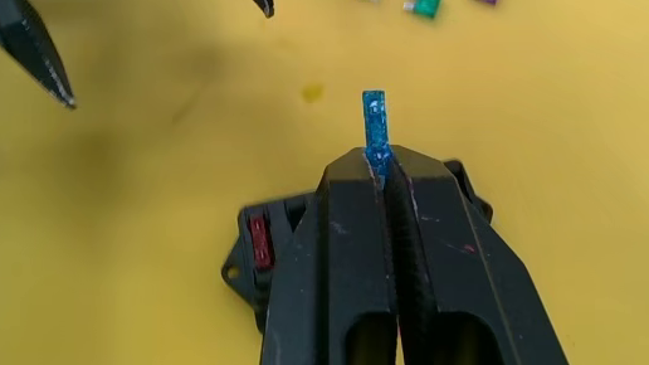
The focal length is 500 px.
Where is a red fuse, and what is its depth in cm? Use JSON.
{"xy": [259, 229], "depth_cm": 17.5}
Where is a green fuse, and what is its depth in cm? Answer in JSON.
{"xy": [424, 3], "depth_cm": 26.8}
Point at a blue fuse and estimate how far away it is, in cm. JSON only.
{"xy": [379, 151], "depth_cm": 9.0}
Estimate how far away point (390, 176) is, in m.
0.085
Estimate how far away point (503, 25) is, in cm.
26.4
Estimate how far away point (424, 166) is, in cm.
8.2
